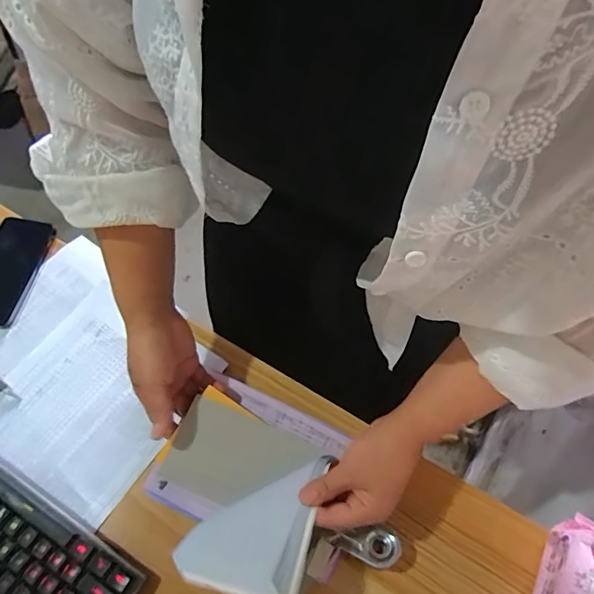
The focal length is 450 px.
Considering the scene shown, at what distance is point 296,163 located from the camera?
545 mm

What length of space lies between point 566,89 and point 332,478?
0.324m

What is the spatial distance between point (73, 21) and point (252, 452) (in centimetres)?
38.2

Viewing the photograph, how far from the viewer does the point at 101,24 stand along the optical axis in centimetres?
27.7

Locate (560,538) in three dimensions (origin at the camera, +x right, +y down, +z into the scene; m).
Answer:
(0.267, 0.247, 0.440)

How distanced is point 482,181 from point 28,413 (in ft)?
1.743

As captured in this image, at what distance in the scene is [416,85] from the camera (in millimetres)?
526

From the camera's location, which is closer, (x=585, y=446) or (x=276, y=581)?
(x=276, y=581)

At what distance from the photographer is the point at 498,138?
0.197m

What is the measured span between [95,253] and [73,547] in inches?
14.67

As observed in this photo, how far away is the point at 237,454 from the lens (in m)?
0.446

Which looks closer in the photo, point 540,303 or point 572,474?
point 540,303

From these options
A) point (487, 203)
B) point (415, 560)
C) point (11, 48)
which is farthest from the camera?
point (11, 48)

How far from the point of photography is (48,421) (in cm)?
49.9

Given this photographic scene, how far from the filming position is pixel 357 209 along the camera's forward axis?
562mm

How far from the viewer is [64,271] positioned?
0.599 meters

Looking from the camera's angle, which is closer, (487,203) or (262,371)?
(487,203)

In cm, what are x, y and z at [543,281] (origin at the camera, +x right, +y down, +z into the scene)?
(14.6, -0.8, 27.2)

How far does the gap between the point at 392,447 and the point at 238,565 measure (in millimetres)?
163

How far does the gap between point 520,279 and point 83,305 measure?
508 millimetres

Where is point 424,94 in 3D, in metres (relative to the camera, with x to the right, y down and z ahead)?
(0.142, -0.223, 0.527)

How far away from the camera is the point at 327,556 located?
0.425m

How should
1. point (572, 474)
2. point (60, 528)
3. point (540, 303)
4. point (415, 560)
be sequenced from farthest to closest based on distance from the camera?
point (572, 474) → point (415, 560) → point (60, 528) → point (540, 303)
